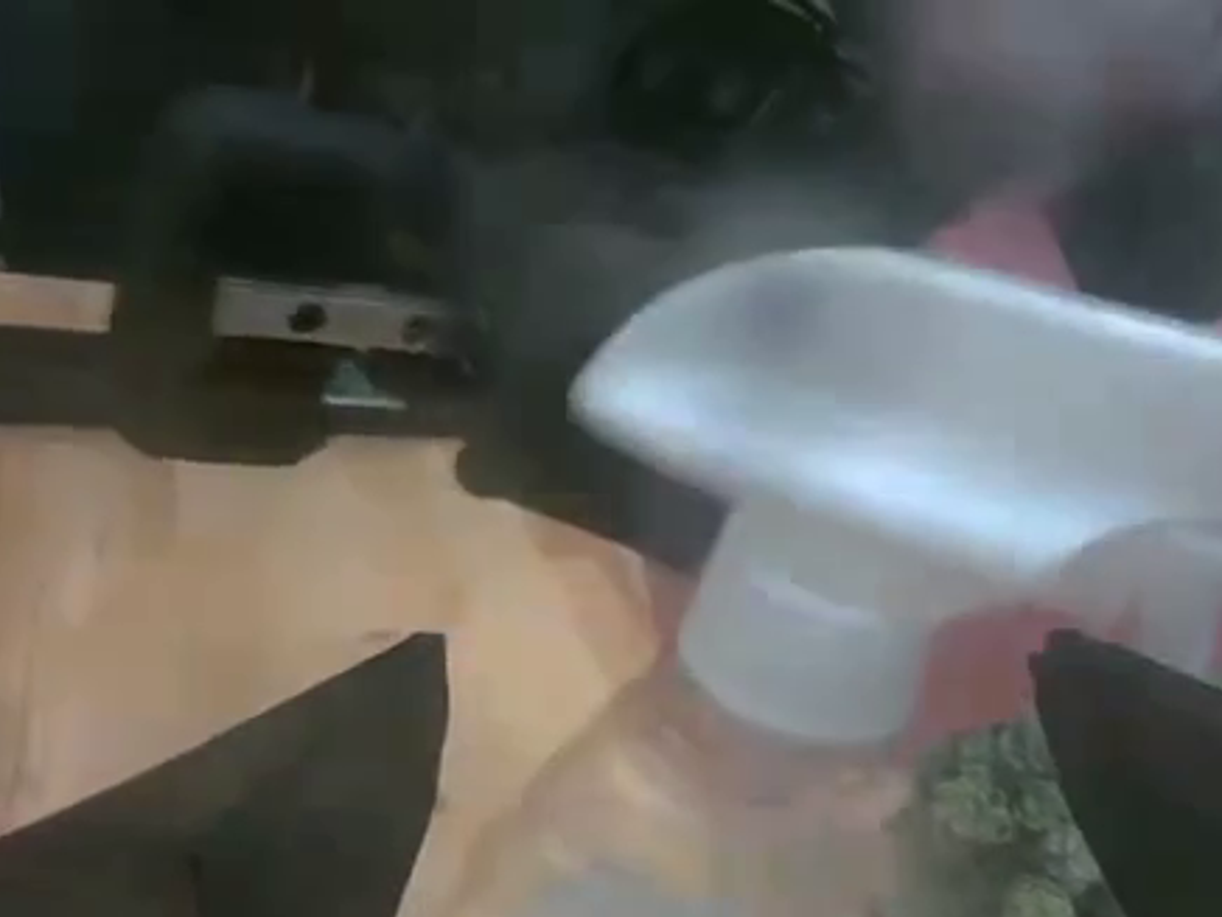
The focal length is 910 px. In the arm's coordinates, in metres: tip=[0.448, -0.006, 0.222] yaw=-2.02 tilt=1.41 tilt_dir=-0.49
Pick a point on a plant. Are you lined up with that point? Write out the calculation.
Plant: at (1007, 907)
Spot straight below the gripper: below the image
Gap right in the image ≈ 0.136 m
Gap up in the image ≈ 0.094 m
Image right, in the arm's axes = (cos(yaw), sin(yaw)) = (cos(-2.02), sin(-2.02)) = (-0.434, -0.901)
Image up, in the arm's axes = (-sin(yaw), cos(yaw)) = (0.901, -0.434)
Move = gap right × image right + gap up × image up = 0.136 × (-0.434, -0.901) + 0.094 × (0.901, -0.434) = (0.026, -0.163) m
Target = tip + move = (0.448, -0.006) + (0.026, -0.163) = (0.474, -0.169) m
Length of the move = √(0.026² + (-0.163)²) = 0.165 m
Lined up (within 0.02 m)? 0.165 ≥ 0.02, so no
